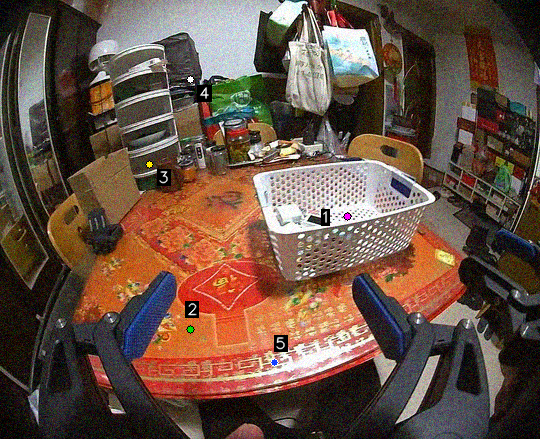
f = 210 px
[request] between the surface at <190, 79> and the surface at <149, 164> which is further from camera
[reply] surface at <190, 79>
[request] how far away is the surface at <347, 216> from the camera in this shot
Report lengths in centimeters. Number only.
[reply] 47.6
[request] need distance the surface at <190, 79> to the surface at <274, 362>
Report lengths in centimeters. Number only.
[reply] 141.4
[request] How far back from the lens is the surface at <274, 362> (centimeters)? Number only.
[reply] 22.8
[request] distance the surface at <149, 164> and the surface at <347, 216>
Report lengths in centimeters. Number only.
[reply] 77.1
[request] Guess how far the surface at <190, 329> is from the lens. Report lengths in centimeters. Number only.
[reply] 27.9
